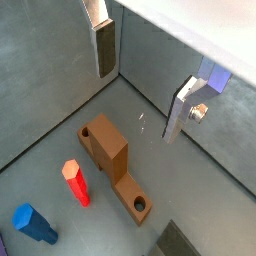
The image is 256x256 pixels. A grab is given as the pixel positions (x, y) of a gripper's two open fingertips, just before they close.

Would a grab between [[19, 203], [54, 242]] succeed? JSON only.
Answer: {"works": true}

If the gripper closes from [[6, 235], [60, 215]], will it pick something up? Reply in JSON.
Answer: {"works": true}

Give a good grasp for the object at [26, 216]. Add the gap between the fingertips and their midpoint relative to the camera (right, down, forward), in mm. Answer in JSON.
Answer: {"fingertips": [[21, 248], [45, 203]], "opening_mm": 44, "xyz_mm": [-117, 93, 201]}

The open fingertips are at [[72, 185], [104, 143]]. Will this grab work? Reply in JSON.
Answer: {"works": false, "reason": "finger_hits_object"}

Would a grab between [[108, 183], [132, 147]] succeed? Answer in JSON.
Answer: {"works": true}

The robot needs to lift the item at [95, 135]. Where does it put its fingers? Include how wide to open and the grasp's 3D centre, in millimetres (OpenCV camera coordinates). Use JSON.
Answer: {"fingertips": [[88, 164], [116, 123]], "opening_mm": 74, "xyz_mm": [-36, 16, 260]}

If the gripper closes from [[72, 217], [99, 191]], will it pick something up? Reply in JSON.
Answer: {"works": false, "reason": "misses"}

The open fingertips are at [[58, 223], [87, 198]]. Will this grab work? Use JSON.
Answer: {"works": false, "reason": "slips"}

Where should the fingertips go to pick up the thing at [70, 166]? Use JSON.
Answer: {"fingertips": [[62, 193], [89, 171]]}

